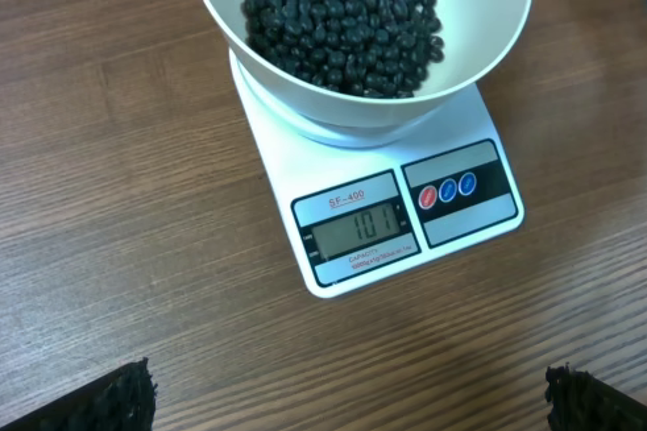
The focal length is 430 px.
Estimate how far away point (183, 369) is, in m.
0.248
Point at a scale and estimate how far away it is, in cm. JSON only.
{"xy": [397, 195], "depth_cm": 26.8}
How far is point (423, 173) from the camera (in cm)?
27.2
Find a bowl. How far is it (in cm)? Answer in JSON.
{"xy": [482, 21], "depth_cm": 24.5}
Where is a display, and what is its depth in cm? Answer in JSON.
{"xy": [363, 228], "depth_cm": 26.2}
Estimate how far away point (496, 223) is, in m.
0.279
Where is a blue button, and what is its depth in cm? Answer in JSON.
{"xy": [468, 183], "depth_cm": 27.7}
